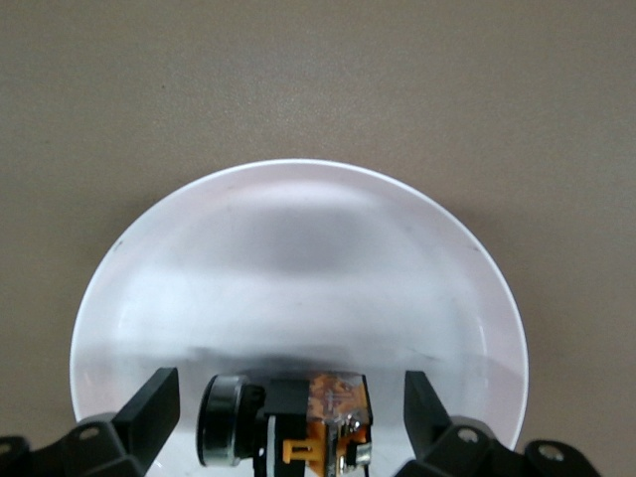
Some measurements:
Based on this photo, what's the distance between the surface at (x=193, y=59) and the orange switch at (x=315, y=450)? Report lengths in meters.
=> 0.156
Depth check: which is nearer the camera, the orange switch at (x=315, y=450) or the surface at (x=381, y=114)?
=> orange switch at (x=315, y=450)
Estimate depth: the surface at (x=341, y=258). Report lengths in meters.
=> 0.162
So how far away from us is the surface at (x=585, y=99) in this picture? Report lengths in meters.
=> 0.156
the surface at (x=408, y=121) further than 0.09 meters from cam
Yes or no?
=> Yes
